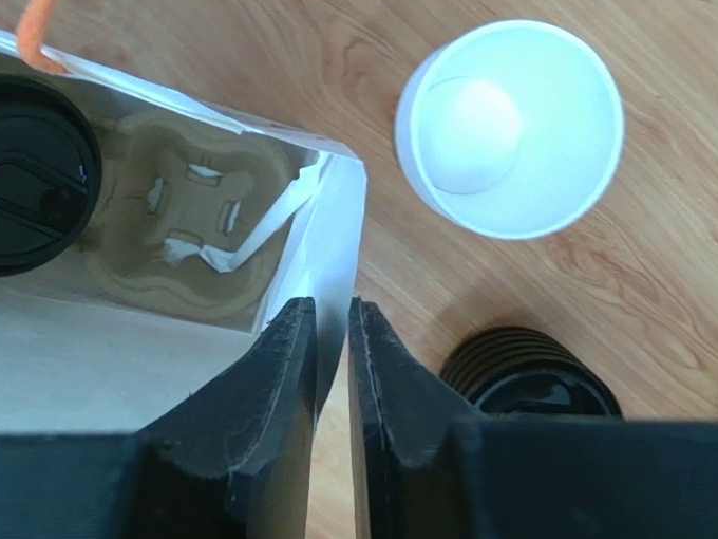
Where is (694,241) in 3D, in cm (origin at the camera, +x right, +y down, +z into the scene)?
(21.0, -1.8, 43.3)

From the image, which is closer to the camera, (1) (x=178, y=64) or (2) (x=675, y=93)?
(1) (x=178, y=64)

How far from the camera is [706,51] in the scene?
415 millimetres

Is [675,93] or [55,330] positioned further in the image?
[675,93]

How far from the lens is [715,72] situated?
418 mm

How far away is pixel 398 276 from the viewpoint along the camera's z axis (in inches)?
16.33

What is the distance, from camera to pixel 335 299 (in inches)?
5.84

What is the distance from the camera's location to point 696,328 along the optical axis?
0.443 m

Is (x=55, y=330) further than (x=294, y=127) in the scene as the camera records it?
No

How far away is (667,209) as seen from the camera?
0.428m

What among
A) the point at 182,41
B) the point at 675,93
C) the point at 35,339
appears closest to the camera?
the point at 35,339

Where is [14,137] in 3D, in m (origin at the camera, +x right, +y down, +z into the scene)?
(-0.141, -0.054, 0.269)

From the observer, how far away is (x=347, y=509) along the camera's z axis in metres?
0.435

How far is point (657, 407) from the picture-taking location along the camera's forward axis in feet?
1.470

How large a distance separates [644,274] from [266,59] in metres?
0.267

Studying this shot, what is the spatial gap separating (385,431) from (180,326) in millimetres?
287

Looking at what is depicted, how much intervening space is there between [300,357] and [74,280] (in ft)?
0.877

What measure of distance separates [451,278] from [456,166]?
0.083 meters

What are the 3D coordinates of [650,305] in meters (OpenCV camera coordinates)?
(0.183, 0.022, 0.437)

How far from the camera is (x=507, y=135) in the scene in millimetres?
361

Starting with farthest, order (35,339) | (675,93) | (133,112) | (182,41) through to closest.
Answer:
(675,93)
(182,41)
(133,112)
(35,339)

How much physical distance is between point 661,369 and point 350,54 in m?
0.279

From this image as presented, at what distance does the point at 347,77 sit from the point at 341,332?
0.278 m
